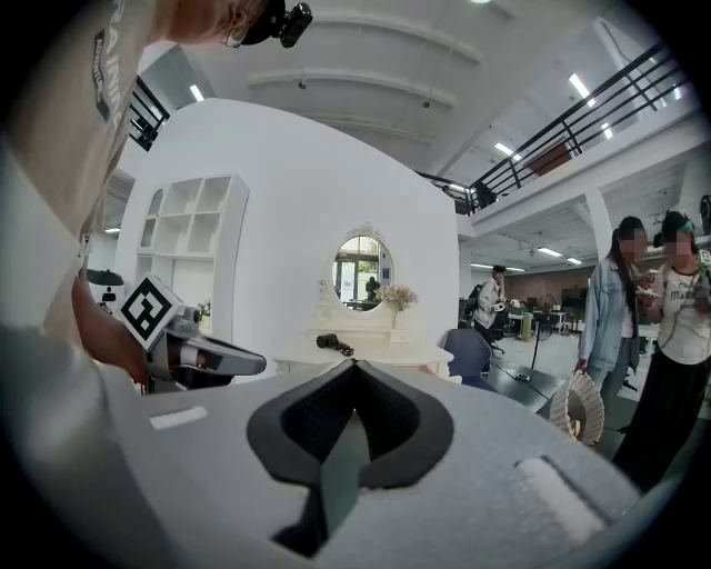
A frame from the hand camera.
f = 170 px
[request] From where this photo was taken, how far away is the dressing table seen at 366,353? In centimeters, please.
[reply] 86.8 centimeters
[request] From where this photo was taken, how far away is the point at 453,340? In centimeters, please.
[reply] 117.8 centimeters
[request] From where this photo was taken, how far away is the point at 320,261? In centimeters, please.
[reply] 119.6 centimeters
[request] From where this photo was taken, how far away is the point at 206,328? In centimeters, please.
[reply] 89.5 centimeters
[request] From where this photo was taken, how far away is the point at 287,182? In centimeters, please.
[reply] 121.1 centimeters
[request] From where this photo was taken, how far away is the point at 358,182? In centimeters, please.
[reply] 125.6 centimeters
[request] What distance is the point at 452,367 from the camera at? In centimeters, please.
[reply] 113.3 centimeters
[request] The point at 323,322 is how far from the camera? In centimeters, please.
[reply] 114.5 centimeters
